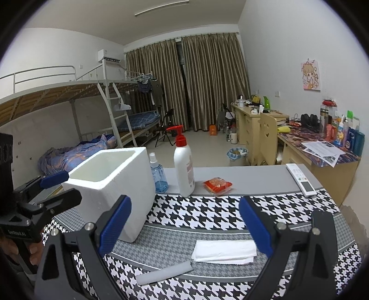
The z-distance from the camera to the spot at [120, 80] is 1976 mm.
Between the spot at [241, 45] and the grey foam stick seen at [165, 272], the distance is 4291 mm.
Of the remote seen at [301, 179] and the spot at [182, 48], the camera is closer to the remote seen at [301, 179].
